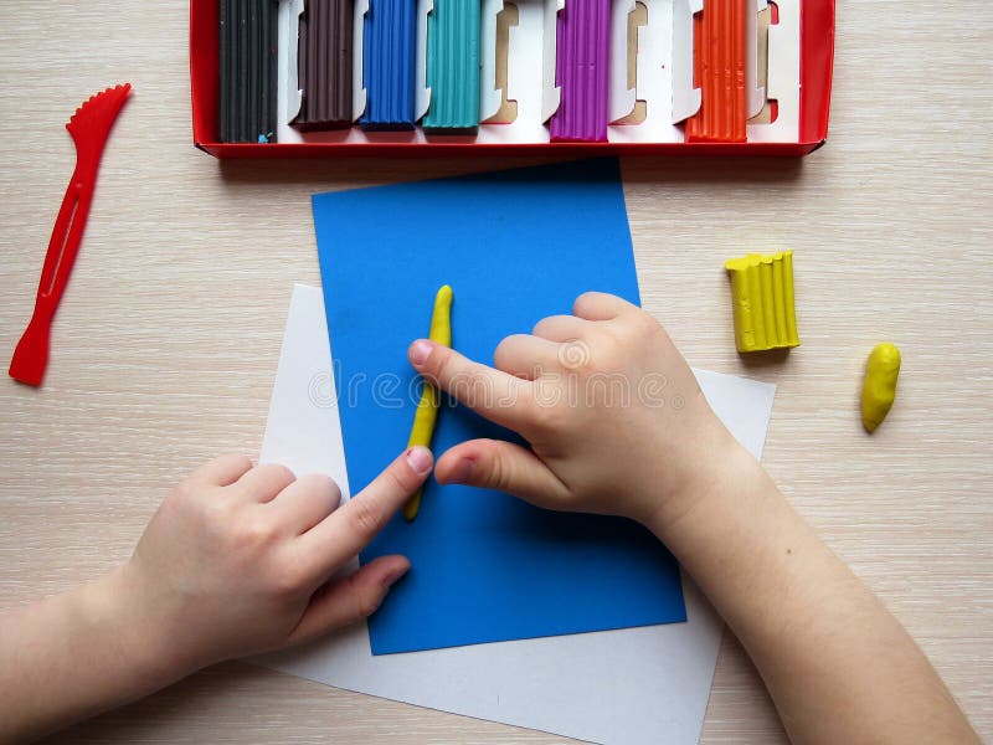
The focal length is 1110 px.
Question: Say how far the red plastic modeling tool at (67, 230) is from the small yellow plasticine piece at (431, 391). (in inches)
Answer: 6.8

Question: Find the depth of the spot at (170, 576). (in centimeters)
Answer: 43.9

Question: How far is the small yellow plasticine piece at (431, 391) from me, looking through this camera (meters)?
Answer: 0.468

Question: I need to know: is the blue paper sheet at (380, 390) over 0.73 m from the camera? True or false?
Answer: False.

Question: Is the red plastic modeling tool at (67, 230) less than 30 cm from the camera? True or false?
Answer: False.

